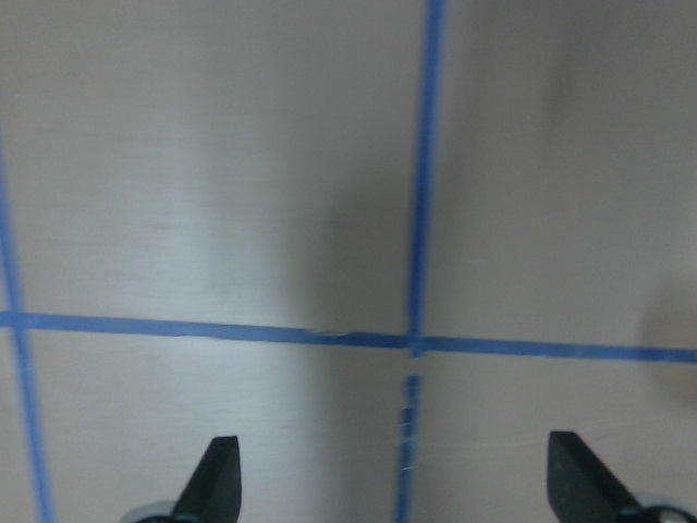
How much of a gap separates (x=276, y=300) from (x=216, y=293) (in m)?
0.036

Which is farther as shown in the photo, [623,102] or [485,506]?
[485,506]

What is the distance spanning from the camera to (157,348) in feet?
1.024

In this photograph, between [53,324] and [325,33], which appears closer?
[325,33]

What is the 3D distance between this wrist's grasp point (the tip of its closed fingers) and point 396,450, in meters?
0.190

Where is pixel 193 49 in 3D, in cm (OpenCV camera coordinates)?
(-8.4, -11.4, 26.8)

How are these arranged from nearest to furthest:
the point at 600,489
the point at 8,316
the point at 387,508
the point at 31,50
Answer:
1. the point at 600,489
2. the point at 31,50
3. the point at 8,316
4. the point at 387,508

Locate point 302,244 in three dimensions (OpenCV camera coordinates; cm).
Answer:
(-2.9, -1.1, 29.8)

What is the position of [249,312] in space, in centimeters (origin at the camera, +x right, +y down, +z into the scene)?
(-6.2, 3.0, 30.8)

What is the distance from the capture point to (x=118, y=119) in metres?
0.276

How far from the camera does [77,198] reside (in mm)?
287

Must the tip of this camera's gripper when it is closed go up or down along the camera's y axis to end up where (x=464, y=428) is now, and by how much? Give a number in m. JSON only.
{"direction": "down", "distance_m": 0.052}

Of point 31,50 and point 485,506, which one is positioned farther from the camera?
point 485,506

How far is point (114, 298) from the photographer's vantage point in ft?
0.994

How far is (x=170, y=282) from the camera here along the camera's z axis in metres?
0.302

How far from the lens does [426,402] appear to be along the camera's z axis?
1.077 feet

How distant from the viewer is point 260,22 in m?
0.266

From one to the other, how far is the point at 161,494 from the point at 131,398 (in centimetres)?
7.4

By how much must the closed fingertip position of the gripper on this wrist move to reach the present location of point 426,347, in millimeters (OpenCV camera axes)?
(35, -5, 158)

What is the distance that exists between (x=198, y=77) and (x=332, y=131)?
7.7 cm

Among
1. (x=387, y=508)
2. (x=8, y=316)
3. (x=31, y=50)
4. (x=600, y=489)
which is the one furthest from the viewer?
(x=387, y=508)

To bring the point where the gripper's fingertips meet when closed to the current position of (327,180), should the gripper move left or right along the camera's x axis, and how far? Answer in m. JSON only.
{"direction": "left", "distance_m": 0.026}

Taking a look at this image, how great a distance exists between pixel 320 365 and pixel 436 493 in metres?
0.124

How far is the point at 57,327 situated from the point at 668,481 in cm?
41.7

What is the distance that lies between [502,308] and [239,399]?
0.176 m

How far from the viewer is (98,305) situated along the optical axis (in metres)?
0.304

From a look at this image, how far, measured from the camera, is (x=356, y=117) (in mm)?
281
